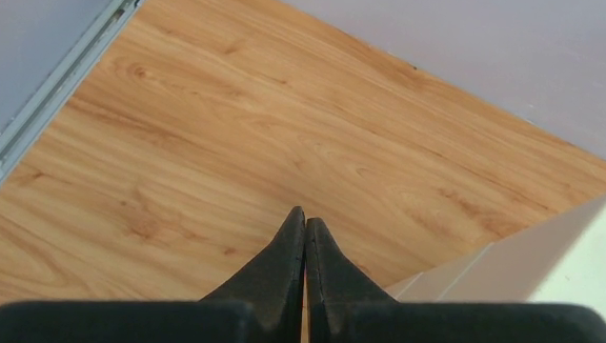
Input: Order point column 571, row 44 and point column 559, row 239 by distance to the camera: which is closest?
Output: point column 559, row 239
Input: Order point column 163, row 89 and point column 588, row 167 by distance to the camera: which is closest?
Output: point column 163, row 89
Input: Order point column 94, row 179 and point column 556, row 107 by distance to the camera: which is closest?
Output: point column 94, row 179
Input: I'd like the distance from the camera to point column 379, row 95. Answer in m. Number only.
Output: 0.463
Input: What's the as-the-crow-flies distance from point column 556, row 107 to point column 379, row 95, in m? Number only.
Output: 0.189
